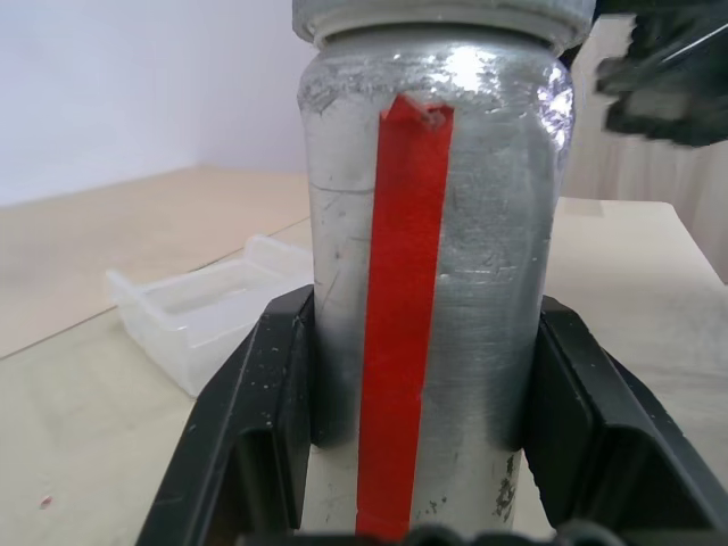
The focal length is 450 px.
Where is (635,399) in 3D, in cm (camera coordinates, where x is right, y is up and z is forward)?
(3.7, -1.7, 6.2)

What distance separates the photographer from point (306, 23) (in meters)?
0.066

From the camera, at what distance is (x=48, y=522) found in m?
0.154

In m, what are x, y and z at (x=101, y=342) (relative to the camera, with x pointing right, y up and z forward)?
(-0.155, -0.039, 0.262)

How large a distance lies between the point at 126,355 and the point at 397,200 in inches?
9.39

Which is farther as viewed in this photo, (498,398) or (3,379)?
(3,379)

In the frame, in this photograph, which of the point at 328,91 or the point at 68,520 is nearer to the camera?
the point at 328,91

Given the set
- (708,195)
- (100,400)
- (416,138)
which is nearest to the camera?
(416,138)

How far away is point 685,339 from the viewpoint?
0.890 ft

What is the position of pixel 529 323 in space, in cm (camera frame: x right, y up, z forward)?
(2.6, -0.7, 7.1)

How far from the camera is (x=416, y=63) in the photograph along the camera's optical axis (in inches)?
2.32

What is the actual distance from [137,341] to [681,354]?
0.314m

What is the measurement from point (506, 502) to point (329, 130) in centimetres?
7.3

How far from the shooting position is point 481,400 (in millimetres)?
70

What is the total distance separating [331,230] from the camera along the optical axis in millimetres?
69

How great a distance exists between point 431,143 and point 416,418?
41 mm

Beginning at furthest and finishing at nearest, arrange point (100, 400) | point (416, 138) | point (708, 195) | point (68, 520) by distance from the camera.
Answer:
point (708, 195), point (100, 400), point (68, 520), point (416, 138)

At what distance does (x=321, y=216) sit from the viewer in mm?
71

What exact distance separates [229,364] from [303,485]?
0.023 m

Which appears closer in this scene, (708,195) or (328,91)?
(328,91)

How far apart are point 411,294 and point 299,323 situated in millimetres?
22

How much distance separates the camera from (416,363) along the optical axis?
0.067 m

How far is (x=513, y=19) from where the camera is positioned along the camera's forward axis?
2.27 inches
